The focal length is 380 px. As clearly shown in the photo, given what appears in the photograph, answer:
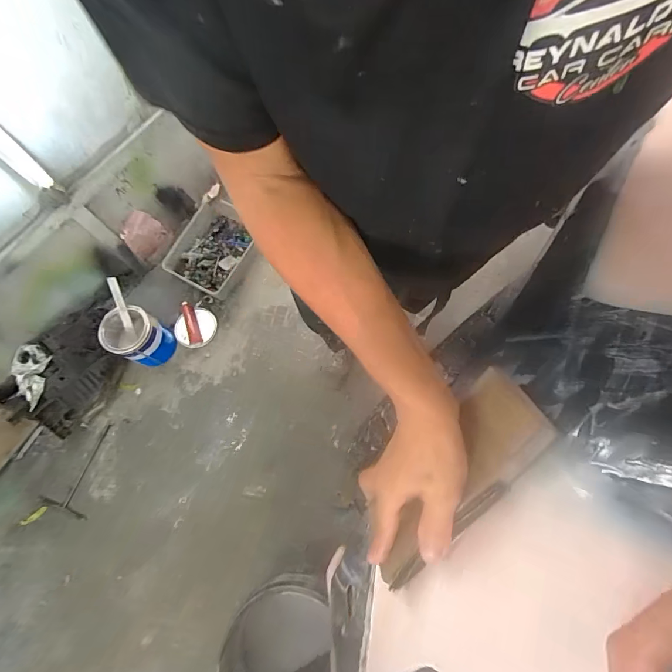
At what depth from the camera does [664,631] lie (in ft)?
0.552

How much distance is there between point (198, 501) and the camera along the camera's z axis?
1337 mm

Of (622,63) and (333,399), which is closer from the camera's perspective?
(622,63)

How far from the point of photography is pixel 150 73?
9.85 inches

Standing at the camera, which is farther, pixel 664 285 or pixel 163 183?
pixel 163 183

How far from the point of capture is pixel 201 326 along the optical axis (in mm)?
1542

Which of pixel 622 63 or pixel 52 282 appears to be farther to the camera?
pixel 52 282

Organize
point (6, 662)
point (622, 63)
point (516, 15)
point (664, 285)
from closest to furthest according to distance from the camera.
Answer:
point (516, 15) → point (622, 63) → point (664, 285) → point (6, 662)

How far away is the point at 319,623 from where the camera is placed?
100.9cm

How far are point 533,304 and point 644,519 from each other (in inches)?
8.29

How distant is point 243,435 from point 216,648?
0.635m

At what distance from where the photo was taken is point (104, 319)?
1.335m

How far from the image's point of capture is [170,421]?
1393 mm

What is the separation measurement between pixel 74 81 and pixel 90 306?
0.806 m

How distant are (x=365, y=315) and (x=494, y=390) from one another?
0.404ft

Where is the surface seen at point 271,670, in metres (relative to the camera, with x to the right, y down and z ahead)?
(-0.158, 0.824, 0.932)

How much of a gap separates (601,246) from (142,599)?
5.027 feet

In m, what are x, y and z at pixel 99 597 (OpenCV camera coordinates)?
(-0.759, 0.840, 1.216)

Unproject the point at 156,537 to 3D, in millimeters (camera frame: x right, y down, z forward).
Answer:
(-610, 685, 1286)

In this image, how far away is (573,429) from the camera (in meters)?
0.274

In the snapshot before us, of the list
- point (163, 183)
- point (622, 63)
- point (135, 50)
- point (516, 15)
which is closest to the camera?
point (516, 15)

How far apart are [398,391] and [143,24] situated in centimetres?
27.2

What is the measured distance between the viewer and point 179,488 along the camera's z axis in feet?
4.454
